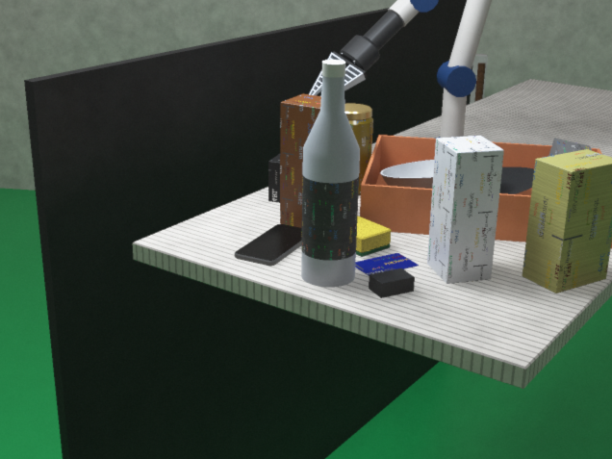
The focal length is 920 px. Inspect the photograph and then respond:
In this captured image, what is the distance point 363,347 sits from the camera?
2.511 metres

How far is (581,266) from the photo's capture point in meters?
1.260

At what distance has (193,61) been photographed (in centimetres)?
169.7

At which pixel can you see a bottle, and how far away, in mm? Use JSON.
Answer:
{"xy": [330, 189], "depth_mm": 1209}

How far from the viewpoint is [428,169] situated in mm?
1630

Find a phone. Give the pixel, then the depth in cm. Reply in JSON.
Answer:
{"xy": [271, 245], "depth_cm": 137.5}

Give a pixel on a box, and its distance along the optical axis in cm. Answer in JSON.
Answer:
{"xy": [572, 219], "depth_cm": 121.8}

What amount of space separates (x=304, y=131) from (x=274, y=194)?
0.650 feet

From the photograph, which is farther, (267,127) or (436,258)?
(267,127)

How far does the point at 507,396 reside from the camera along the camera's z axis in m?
2.780

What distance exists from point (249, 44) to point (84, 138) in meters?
0.445

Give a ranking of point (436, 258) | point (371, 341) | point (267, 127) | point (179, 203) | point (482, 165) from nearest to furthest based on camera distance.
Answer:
point (482, 165)
point (436, 258)
point (179, 203)
point (267, 127)
point (371, 341)

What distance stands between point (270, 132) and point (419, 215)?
58.8cm

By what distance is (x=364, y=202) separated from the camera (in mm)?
1448

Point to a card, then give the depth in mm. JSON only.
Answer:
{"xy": [384, 264], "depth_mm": 1336}

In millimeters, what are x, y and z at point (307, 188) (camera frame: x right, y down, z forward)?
(2, -55, 1226)

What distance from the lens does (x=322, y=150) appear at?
1.195 meters

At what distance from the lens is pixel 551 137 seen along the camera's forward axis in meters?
2.006

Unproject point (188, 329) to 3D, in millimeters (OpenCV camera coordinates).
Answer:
(-238, 202, 1859)

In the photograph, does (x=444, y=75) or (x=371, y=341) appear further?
(x=371, y=341)

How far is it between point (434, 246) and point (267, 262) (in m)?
0.240
